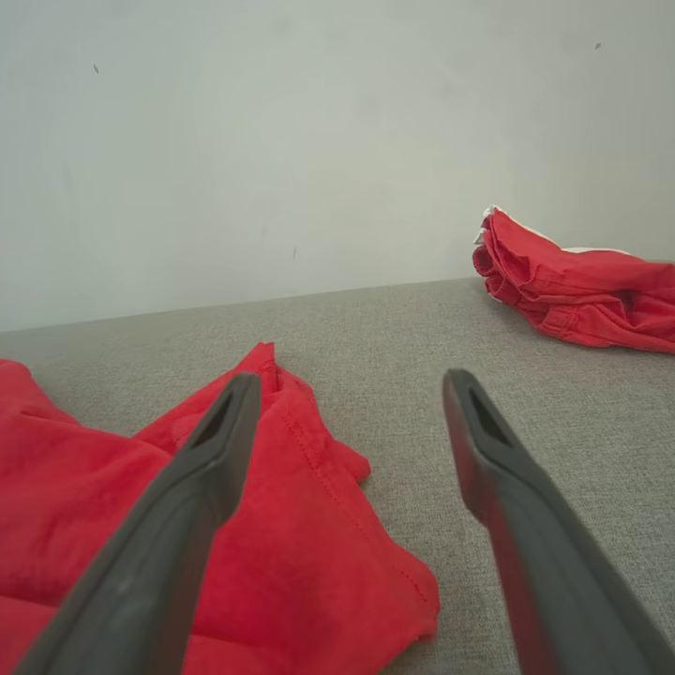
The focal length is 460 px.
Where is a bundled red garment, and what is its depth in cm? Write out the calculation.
Location: (603, 298)
Endpoints: (600, 346), (629, 255)
Apparent size = √((629 - 600)² + (346 - 255)²) = 96 px
Actual size ≈ 6.3 cm
Distance = focal length · actual size / apparent size = 460 · 6.3 / 96 = 30.2 cm
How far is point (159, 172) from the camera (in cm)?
55.1
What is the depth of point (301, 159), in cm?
54.5
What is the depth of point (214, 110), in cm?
52.0
